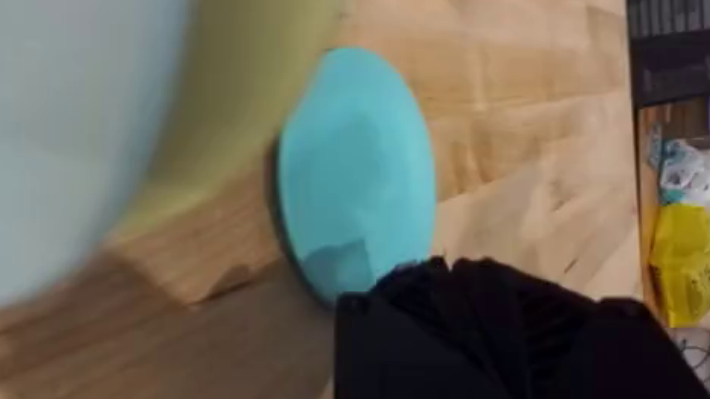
Please compare the surface at [607, 111] and the surface at [568, 190] and say which is nearer to the camera. Answer in a sentence.

The surface at [568, 190] is closest.

Tell me the distance from the camera to the blue plate at [358, 166]. Use mm. Tell me briefly.

About 238mm from the camera.

Quick check: how far is the surface at [276, 381] from the blue plate at [358, 166] (mm)? Tell me briefly.

About 95mm apart.

What's the z-distance of the surface at [663, 31] from the camera (mm)? Tell me briefly.

1643mm.

How far are the surface at [114, 361] and the surface at [607, 111] from each other (mm)? Tell me briefly.

Best guess: 626mm.

